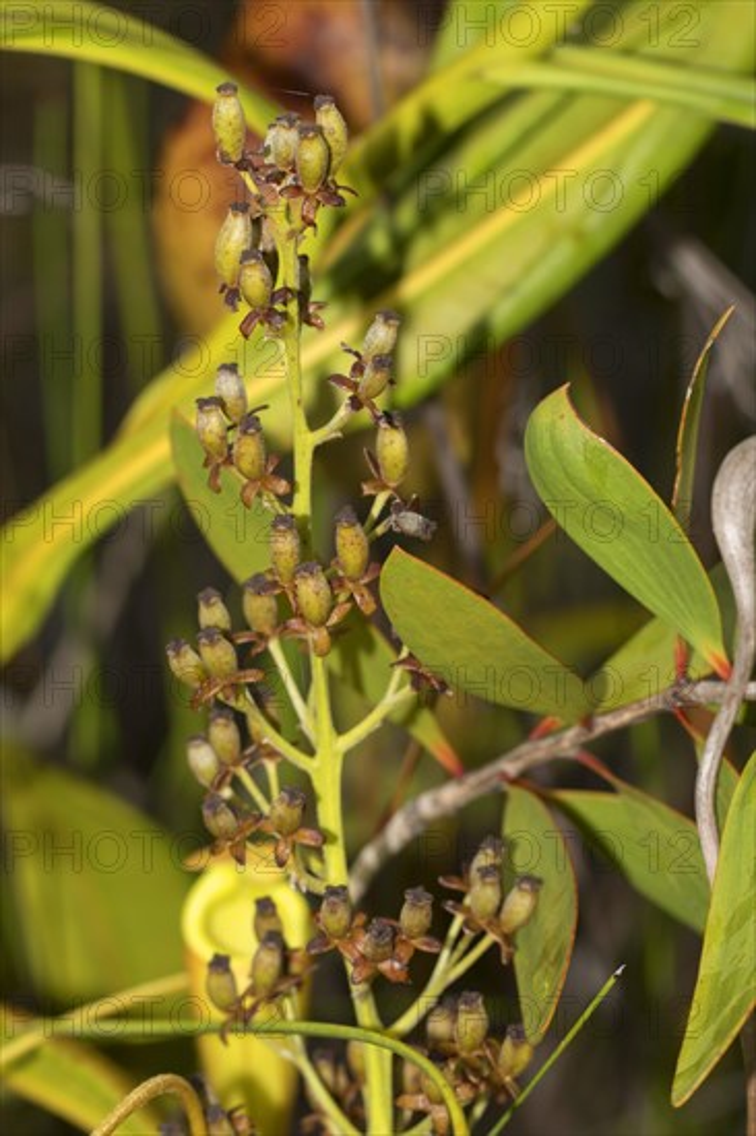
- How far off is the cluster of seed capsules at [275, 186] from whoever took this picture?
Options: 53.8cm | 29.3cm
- 29.3cm
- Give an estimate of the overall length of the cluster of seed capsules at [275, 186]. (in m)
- 0.026m
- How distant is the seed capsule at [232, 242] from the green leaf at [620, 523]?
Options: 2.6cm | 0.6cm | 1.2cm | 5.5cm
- 5.5cm
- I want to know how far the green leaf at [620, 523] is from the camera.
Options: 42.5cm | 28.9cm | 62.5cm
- 28.9cm
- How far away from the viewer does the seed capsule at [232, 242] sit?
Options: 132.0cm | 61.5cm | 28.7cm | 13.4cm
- 28.7cm
